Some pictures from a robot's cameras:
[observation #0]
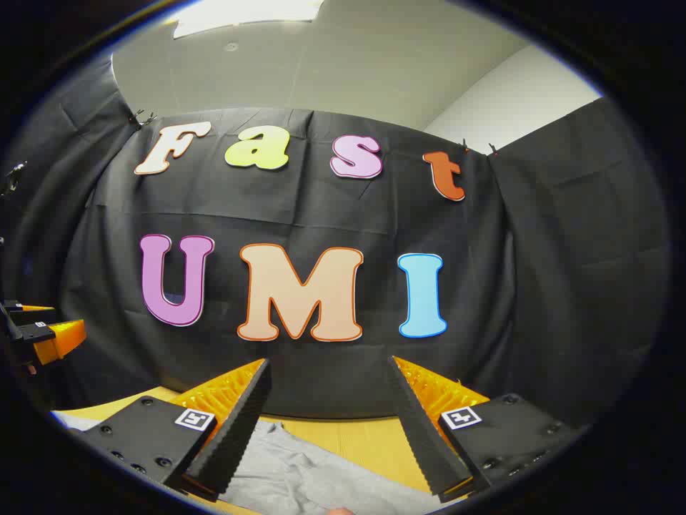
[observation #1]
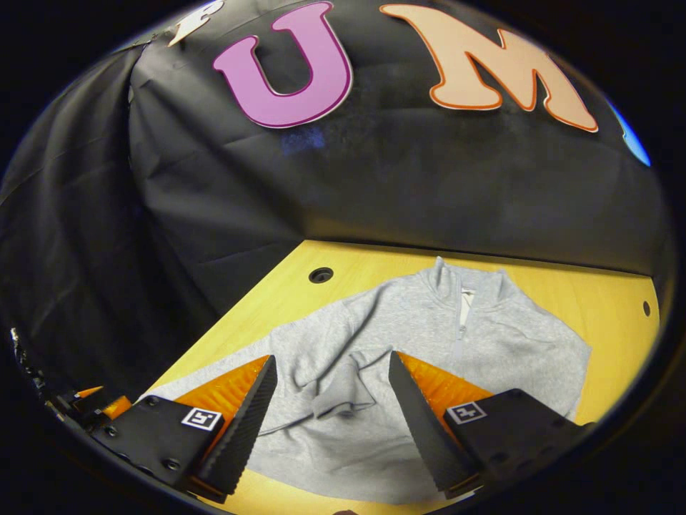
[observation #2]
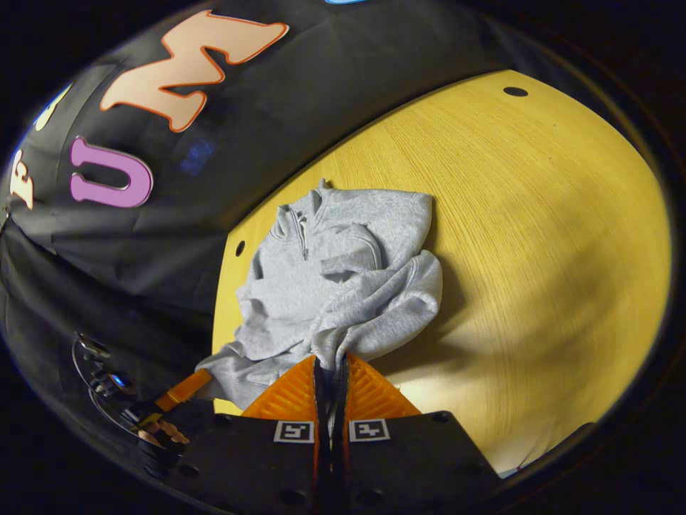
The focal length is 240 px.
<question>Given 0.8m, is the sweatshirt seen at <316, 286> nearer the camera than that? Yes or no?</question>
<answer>yes</answer>
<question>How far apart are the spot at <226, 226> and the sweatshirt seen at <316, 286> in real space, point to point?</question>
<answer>about 0.448m</answer>
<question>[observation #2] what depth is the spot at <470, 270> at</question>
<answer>about 0.241m</answer>
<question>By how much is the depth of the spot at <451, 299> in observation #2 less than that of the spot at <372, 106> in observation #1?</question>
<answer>0.070m</answer>
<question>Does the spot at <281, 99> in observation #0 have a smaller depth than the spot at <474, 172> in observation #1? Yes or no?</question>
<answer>no</answer>
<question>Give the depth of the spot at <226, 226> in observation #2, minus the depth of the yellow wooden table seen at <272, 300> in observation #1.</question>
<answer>0.145m</answer>
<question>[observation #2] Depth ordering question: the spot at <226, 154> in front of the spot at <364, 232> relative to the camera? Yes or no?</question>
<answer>no</answer>
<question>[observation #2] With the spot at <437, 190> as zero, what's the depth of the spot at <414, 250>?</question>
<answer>about -0.043m</answer>
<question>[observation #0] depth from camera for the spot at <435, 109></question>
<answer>about 2.148m</answer>
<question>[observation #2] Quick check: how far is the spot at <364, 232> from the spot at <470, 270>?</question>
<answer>about 0.148m</answer>
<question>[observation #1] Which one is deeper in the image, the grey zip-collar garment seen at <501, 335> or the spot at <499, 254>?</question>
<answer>the spot at <499, 254></answer>
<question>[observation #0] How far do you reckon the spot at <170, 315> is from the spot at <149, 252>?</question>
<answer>about 0.234m</answer>
